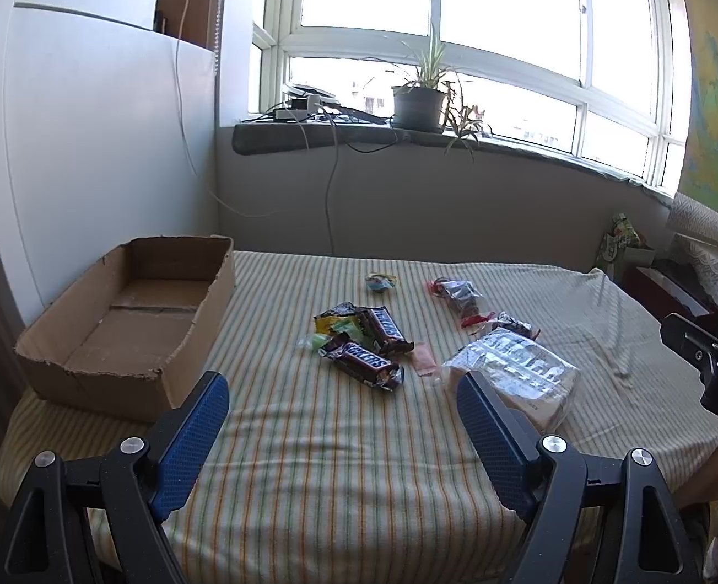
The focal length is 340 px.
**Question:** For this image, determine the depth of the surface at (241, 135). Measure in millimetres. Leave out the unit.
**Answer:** 719

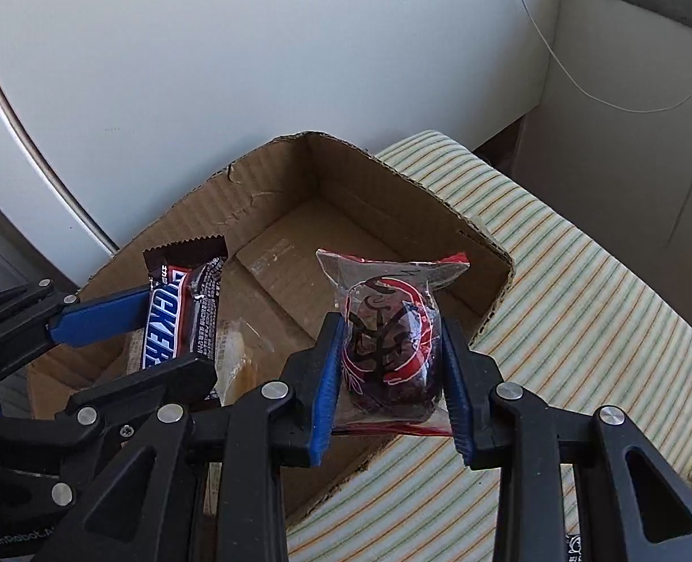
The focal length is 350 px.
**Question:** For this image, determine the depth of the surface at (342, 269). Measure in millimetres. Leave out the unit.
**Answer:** 120

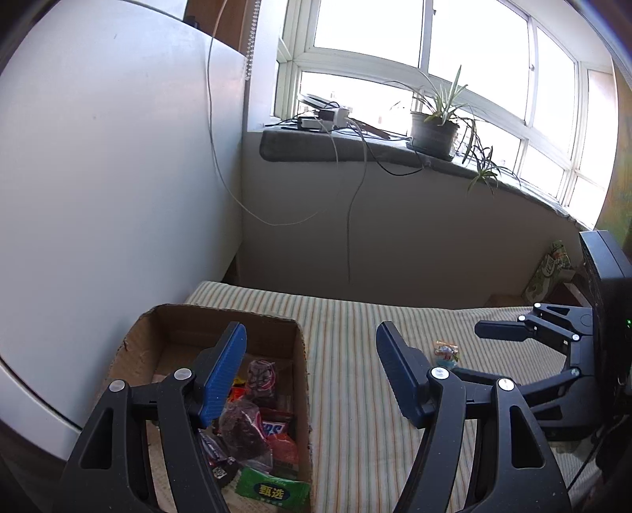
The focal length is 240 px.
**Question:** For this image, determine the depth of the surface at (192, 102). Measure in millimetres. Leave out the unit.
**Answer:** 265

